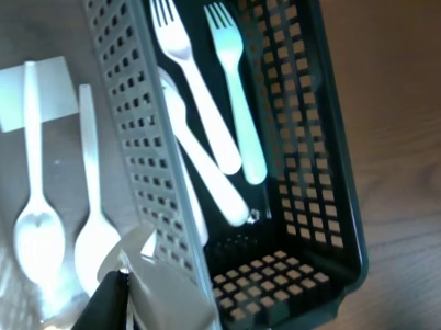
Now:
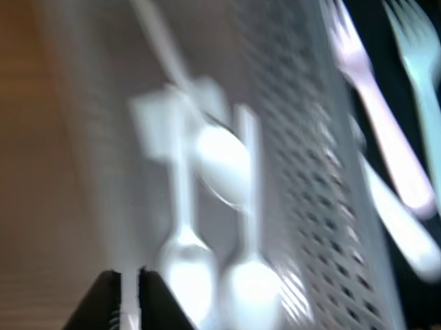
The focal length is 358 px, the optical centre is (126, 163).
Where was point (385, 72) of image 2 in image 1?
[206, 63]
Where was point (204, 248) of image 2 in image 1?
[54, 214]
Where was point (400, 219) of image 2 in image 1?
[219, 182]
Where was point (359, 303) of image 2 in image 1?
[177, 245]
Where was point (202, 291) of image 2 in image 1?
[57, 255]
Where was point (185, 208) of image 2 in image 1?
[40, 178]
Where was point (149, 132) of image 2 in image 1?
[3, 105]
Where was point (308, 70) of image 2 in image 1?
[133, 48]
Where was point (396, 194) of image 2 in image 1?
[215, 162]
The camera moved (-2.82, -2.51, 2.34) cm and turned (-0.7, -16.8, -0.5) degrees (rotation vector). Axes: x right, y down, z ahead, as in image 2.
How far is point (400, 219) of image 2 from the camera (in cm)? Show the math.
In image 1: (219, 182)
Lens distortion: too large to triangulate
Estimated depth ≈ 24.7 cm
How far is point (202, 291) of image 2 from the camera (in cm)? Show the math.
In image 1: (57, 255)
Lens distortion: small
Corrected for the turn = (57, 255) rotated by (0.7, 16.8, 0.5) degrees = (162, 249)
Shift in y = 249 − 291 = -42 px
Pixels from centre = 249 − 163 = 86 px
Depth = (focal length × move down − pixels from centre × move ahead) / shift = (358 × (-2.51) − 86 × 2.34) / (-42) = (-898.58 − 201.24) / (-42) = -1099.82 / (-42) = 26.2 cm
